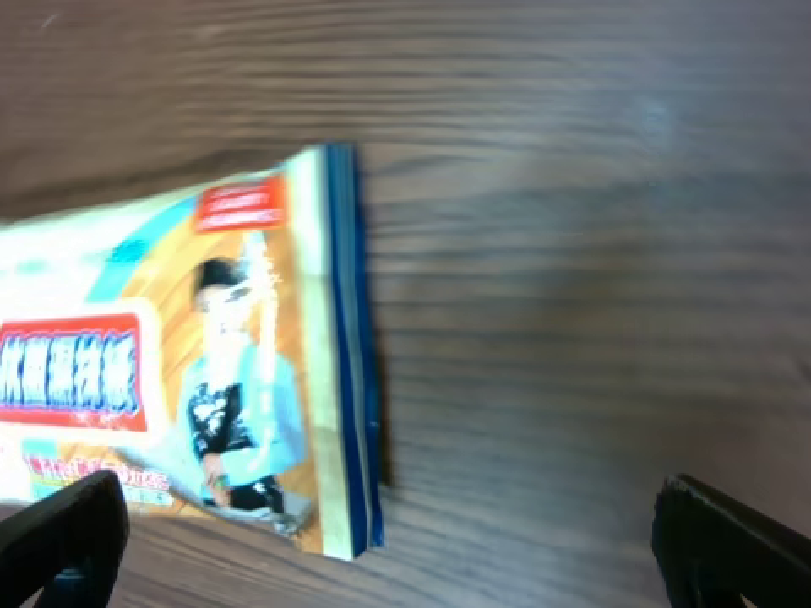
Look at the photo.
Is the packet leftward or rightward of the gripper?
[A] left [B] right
A
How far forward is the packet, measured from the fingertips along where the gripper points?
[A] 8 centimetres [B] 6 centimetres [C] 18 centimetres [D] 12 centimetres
A
